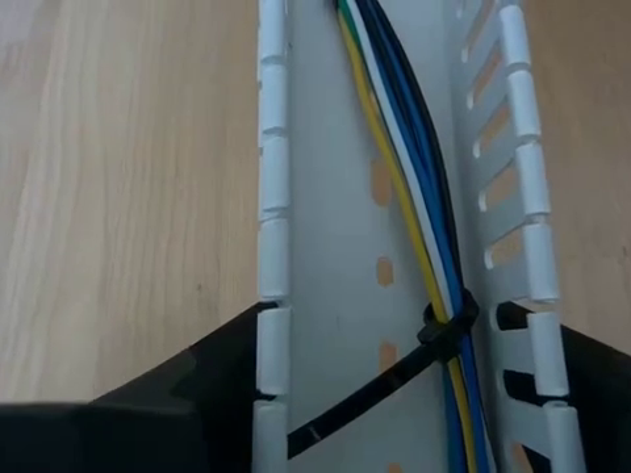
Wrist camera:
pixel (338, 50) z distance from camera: 11.9 cm
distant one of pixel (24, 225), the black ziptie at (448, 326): pixel (24, 225)
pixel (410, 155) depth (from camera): 10.5 cm
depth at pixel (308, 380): 10.4 cm
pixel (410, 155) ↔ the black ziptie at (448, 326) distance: 4.3 cm
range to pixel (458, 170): 11.2 cm
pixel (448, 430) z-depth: 10.0 cm
